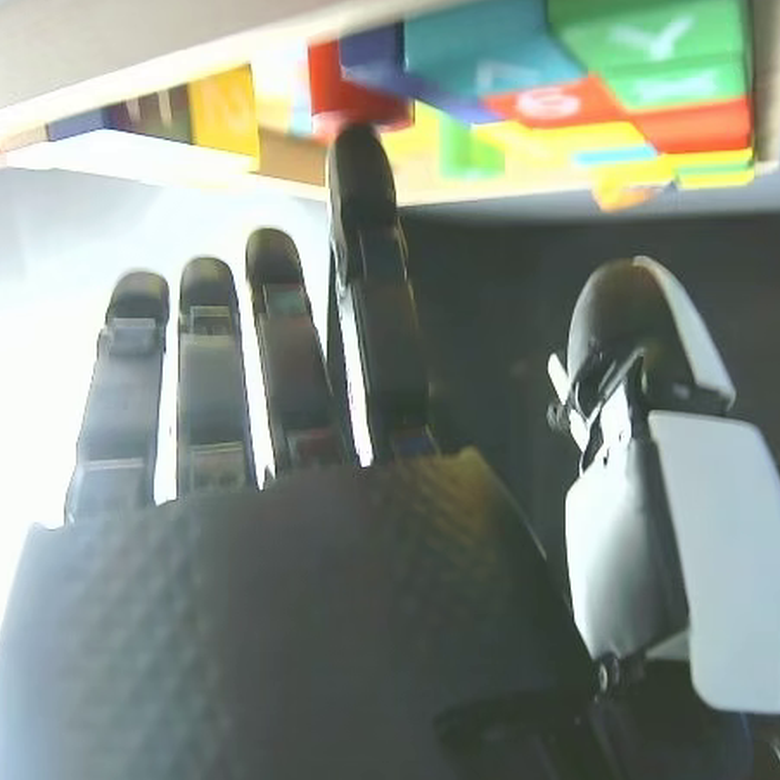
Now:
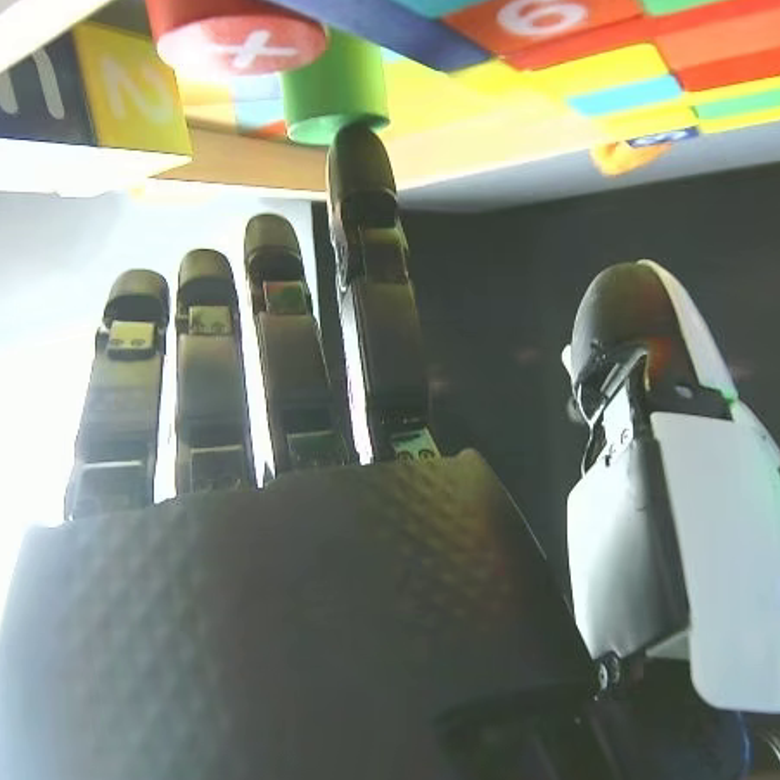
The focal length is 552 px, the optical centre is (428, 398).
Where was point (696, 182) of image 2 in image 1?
[691, 221]
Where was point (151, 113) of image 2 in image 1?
[233, 120]
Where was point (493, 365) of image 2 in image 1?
[485, 373]
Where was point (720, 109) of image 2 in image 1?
[693, 170]
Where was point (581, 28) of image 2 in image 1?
[578, 113]
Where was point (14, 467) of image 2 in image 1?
[34, 414]
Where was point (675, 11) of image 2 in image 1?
[645, 106]
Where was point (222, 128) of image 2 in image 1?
[277, 133]
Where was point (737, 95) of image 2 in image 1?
[705, 162]
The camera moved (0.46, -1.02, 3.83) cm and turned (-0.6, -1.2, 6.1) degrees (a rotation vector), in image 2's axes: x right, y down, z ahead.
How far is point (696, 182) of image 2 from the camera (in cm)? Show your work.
Match in image 1: (691, 221)
Lens distortion: small
Corrected for the turn = (691, 221) rotated by (0.6, 1.2, -6.1) degrees = (685, 185)
Parallax in x = 685 - 696 = -11 px
Pixels from centre = 685 - 428 = 257 px
Depth = (focal length * move right - pixels from centre * move ahead) / parallax = (552 * 0.46 - 257 * 3.83) / (-11) = (253.92 - 984.31) / (-11) = -730.39 / (-11) = 66.4 cm
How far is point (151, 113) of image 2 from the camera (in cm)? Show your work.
Match in image 1: (233, 120)
Lens distortion: too large to triangulate
Depth by eye: about 15.6 cm
